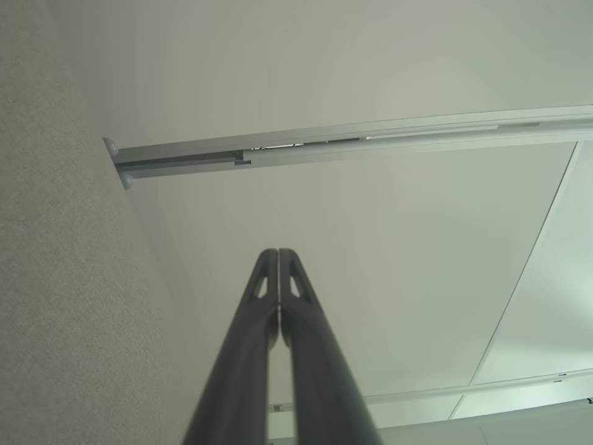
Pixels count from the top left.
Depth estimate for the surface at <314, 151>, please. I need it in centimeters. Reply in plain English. The surface at <314, 151> lies at roughly 65.9 cm from the camera.
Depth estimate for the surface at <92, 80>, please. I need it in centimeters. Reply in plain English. The surface at <92, 80> lies at roughly 52.6 cm from the camera.
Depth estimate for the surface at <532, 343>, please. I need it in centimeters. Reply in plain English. The surface at <532, 343> lies at roughly 107.4 cm from the camera.
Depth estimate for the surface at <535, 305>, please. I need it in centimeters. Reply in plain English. The surface at <535, 305> lies at roughly 96.4 cm from the camera.
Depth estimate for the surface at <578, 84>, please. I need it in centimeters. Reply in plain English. The surface at <578, 84> lies at roughly 63.4 cm from the camera.
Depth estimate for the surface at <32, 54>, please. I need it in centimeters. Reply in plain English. The surface at <32, 54> lies at roughly 22.6 cm from the camera.
